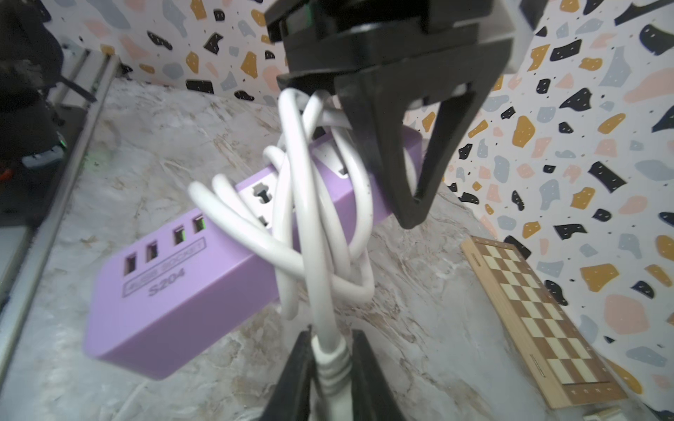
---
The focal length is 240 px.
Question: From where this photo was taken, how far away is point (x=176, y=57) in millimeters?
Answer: Approximately 515 mm.

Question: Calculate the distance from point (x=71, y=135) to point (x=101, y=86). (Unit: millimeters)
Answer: Estimated: 156 mm.

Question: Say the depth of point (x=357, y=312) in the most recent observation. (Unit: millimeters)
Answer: Depth: 290 mm.

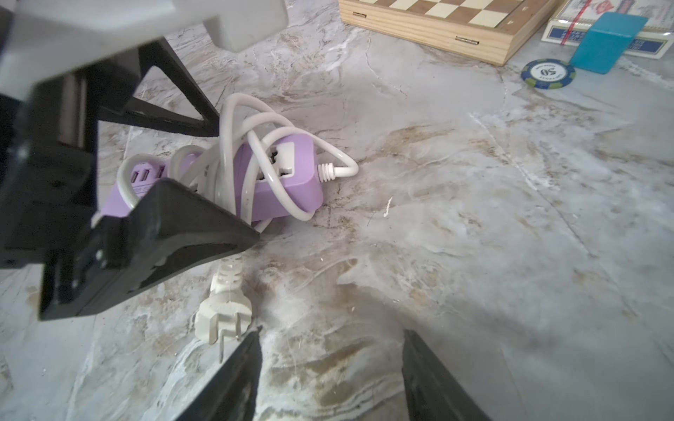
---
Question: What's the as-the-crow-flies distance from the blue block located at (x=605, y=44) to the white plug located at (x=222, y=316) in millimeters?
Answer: Close to 361 mm.

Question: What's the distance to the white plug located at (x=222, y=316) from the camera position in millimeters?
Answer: It's 160 mm away.

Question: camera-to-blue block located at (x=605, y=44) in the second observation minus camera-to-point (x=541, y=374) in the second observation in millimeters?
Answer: by 74 mm

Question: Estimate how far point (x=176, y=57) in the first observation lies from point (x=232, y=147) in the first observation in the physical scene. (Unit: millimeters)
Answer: 284 mm

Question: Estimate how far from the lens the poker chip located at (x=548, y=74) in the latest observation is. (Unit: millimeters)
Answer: Roughly 216 mm from the viewpoint.

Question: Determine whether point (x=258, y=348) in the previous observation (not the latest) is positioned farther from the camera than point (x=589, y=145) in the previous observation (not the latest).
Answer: No

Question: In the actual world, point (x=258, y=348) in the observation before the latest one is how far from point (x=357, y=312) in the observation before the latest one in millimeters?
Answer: 120 mm

